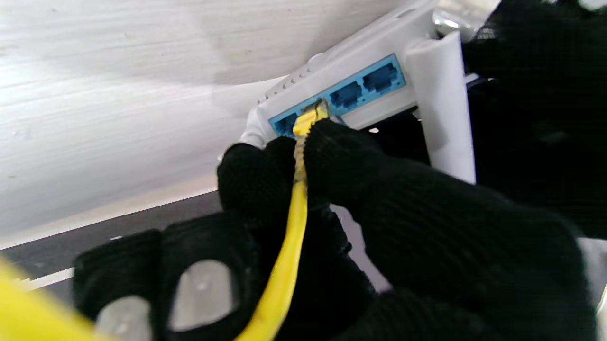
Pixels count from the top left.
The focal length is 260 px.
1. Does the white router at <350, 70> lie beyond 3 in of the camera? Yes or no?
Yes.
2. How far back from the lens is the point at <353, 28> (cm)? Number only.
19.4
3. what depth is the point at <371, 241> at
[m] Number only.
0.069
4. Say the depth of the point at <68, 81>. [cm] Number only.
13.4
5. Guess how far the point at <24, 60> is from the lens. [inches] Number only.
4.5
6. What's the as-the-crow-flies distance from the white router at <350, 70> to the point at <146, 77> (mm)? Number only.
122
